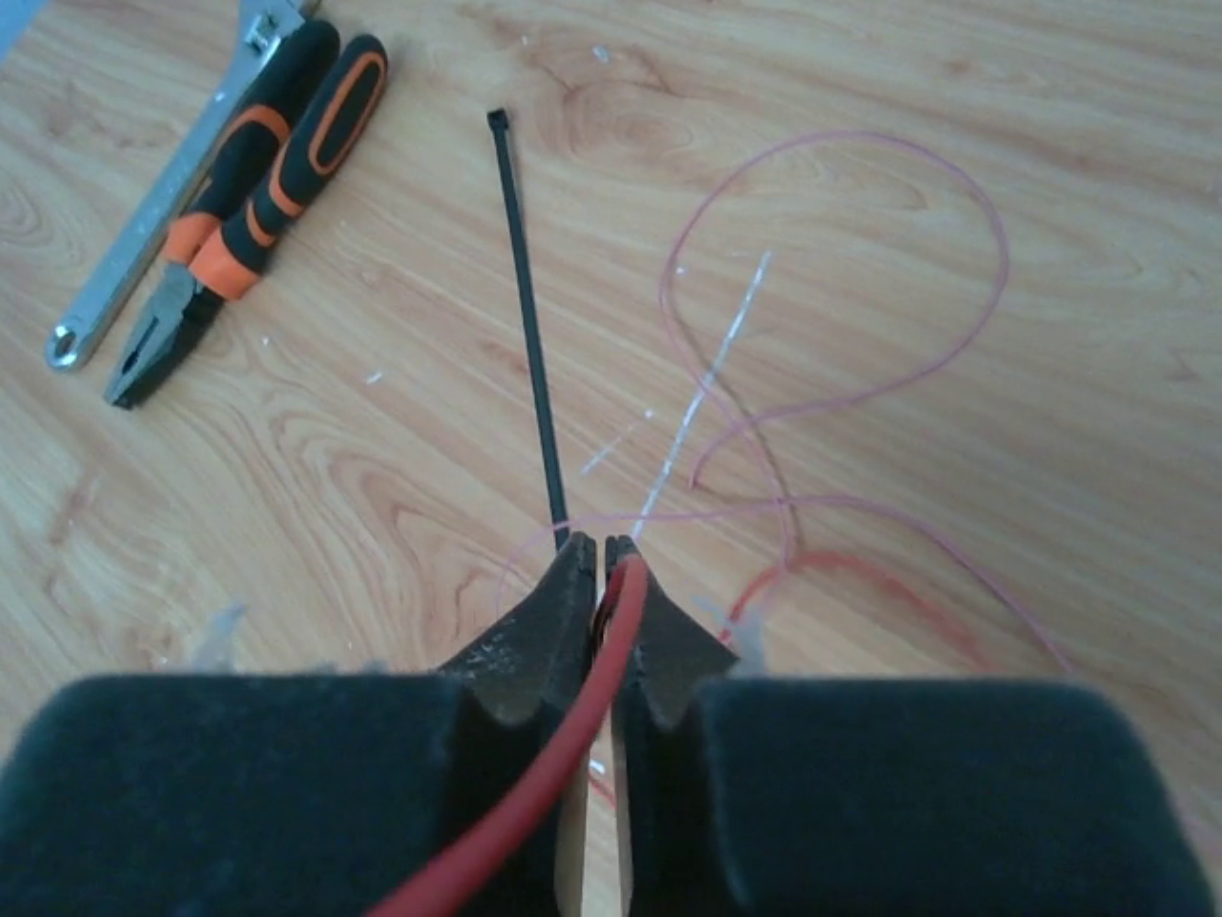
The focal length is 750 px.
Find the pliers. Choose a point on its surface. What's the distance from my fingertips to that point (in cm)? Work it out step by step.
Where the fingertips would meet: pixel (573, 551), depth: about 14.9 cm
Pliers: pixel (273, 167), depth: about 31.7 cm
Ahead = object depth - fingertip depth = 31.7 - 14.9 = 16.8 cm
Right of the fingertips: about -13.6 cm
Down from the fingertips: about -14.3 cm
Straight-line distance = sqrt(ahead^2 + right^2 + down^2) = sqrt(16.8^2 + (-13.6)^2 + (-14.3)^2) = 25.9 cm
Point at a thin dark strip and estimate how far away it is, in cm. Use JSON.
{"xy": [499, 119], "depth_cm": 30.5}
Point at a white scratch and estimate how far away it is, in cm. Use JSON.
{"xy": [757, 281], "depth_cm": 24.8}
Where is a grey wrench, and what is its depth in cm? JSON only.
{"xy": [79, 319], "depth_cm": 35.6}
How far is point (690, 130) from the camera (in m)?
0.276
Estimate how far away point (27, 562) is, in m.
0.327
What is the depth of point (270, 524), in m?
0.287
